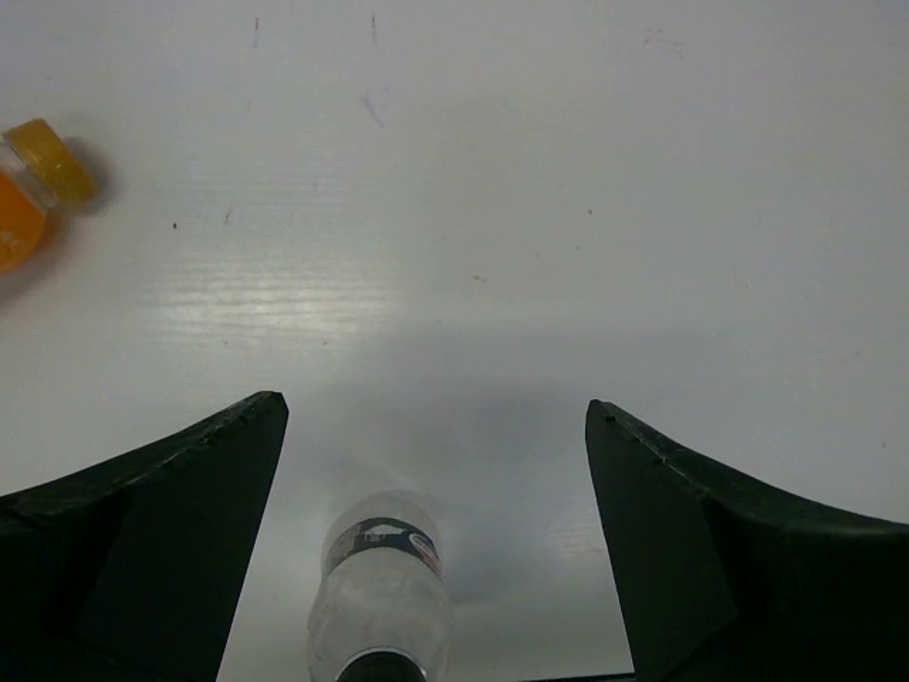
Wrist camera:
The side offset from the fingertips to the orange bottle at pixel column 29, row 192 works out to 194 mm left.
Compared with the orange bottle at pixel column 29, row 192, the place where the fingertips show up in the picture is lower.
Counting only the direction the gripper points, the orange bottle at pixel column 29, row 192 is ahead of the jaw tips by 136 mm.
